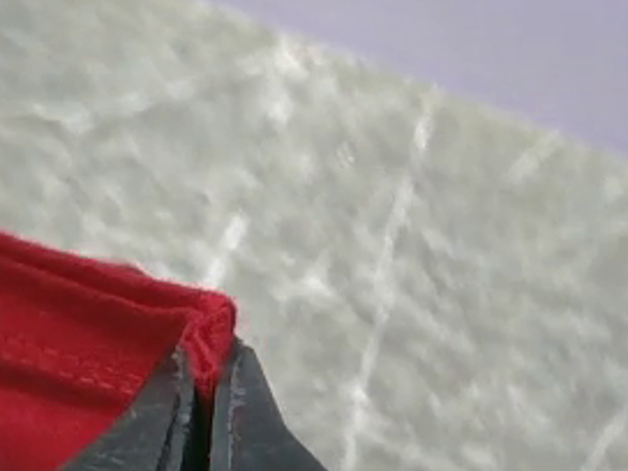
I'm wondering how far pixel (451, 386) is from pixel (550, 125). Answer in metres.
That's roughly 0.224m.

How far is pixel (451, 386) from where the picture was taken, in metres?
0.541m.

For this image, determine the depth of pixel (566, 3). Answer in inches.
It's roughly 22.9in from the lens.

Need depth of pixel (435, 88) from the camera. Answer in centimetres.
Its depth is about 67.9cm.

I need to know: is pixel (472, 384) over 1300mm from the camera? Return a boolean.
False

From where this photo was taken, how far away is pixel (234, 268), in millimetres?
Estimated at 579mm.

